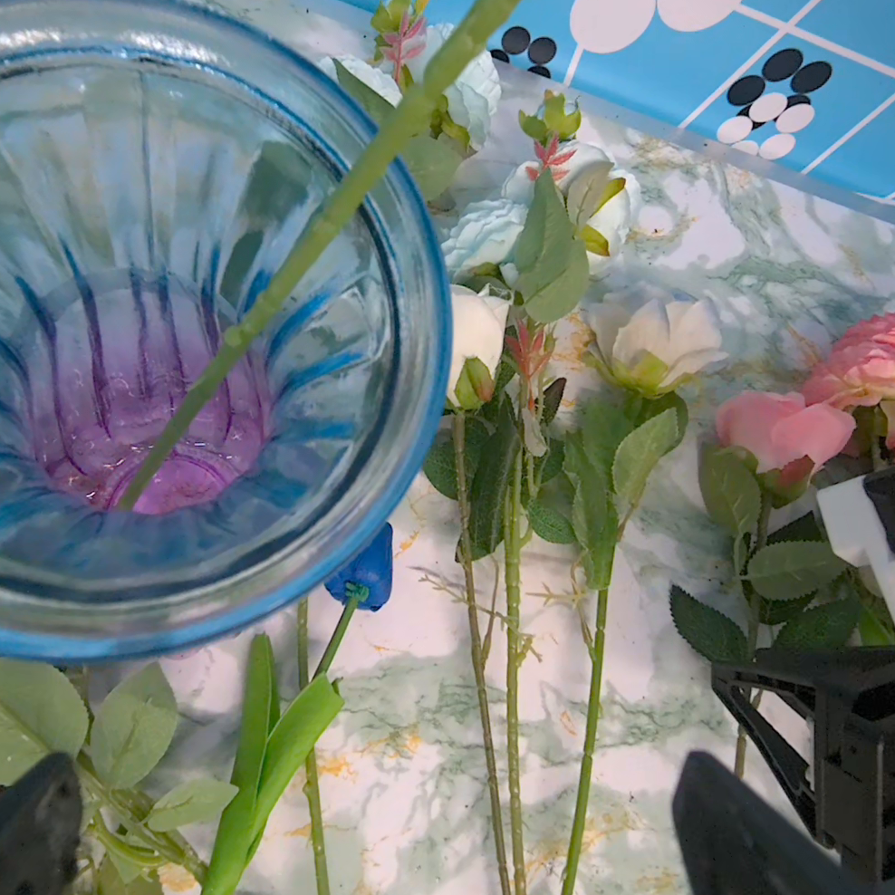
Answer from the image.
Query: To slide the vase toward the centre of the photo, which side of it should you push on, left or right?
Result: left
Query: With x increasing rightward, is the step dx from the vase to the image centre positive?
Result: yes
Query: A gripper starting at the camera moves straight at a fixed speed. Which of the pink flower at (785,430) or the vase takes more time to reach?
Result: the pink flower
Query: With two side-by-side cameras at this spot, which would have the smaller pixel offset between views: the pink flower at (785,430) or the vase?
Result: the pink flower
